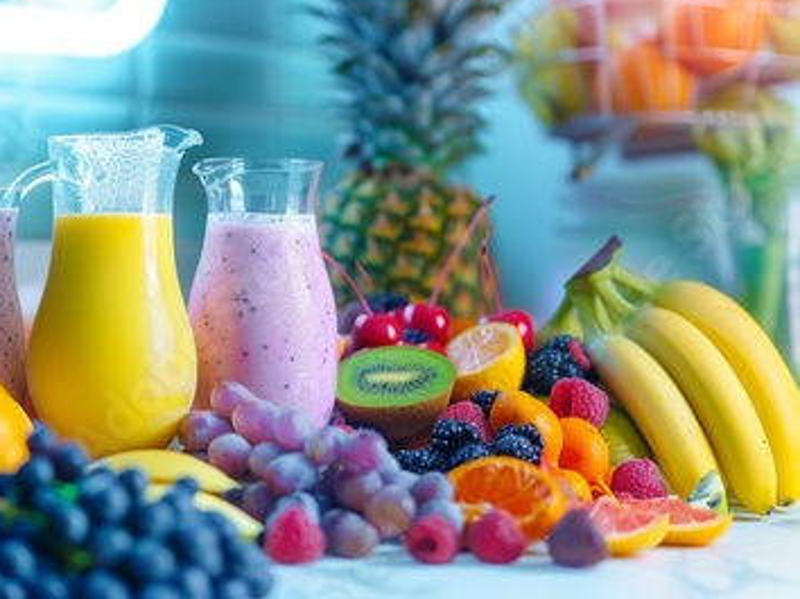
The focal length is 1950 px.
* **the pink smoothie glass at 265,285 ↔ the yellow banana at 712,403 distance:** 29.0cm
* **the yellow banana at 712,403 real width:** 3.2cm
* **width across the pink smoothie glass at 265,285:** 8.0cm
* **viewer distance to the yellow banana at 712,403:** 118.7cm
